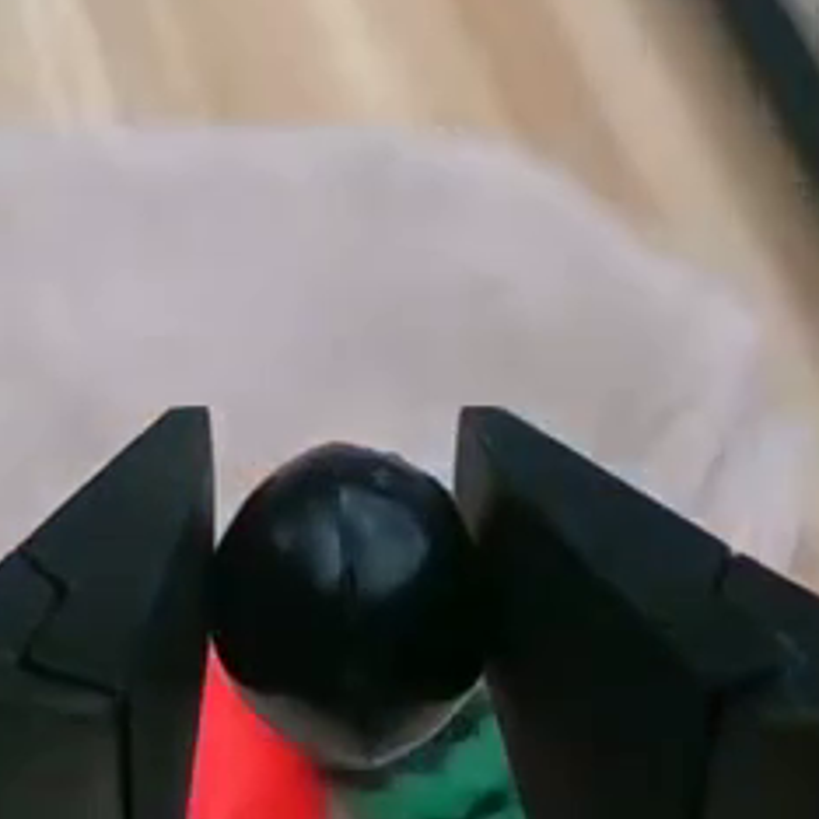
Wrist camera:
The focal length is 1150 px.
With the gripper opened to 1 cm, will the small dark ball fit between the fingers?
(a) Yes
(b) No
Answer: (b)
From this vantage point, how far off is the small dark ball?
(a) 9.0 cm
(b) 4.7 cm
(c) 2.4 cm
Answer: (a)
